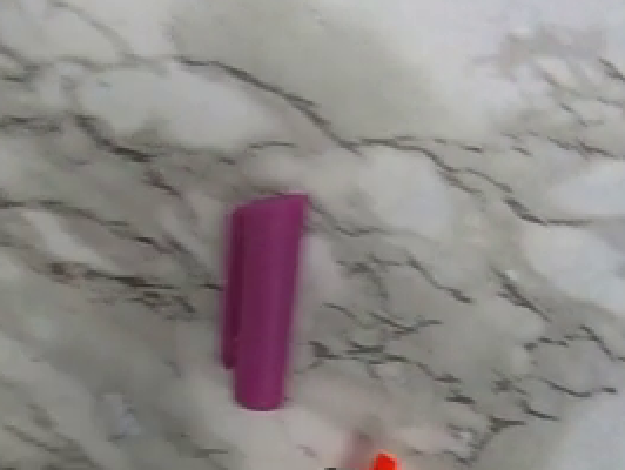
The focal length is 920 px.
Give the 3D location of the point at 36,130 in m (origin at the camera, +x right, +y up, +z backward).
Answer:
(-0.051, 0.020, -0.170)

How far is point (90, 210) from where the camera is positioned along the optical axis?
0.174m

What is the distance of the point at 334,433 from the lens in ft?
0.627

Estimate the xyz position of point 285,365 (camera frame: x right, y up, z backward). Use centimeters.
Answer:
(-0.5, -2.5, -17.8)

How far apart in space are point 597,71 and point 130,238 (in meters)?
0.093

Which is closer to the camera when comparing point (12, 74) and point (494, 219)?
point (12, 74)

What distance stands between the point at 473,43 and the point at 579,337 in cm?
6.3

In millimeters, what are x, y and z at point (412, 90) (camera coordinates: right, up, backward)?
(18, 26, -181)

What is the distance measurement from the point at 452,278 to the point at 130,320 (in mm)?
64

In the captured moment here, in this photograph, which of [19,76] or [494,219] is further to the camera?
[494,219]

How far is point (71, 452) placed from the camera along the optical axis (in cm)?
18.2

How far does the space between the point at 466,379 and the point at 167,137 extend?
7.8 cm

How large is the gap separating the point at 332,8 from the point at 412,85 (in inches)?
0.81

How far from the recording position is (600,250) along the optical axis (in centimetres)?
19.4

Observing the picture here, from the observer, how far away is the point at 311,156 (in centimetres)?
18.0

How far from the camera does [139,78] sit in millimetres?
172

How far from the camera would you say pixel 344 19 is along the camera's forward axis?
17.7 centimetres

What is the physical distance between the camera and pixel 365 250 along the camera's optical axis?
185 mm

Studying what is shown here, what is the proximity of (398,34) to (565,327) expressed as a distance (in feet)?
0.224

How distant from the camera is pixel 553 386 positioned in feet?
0.649

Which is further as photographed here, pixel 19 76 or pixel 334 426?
pixel 334 426
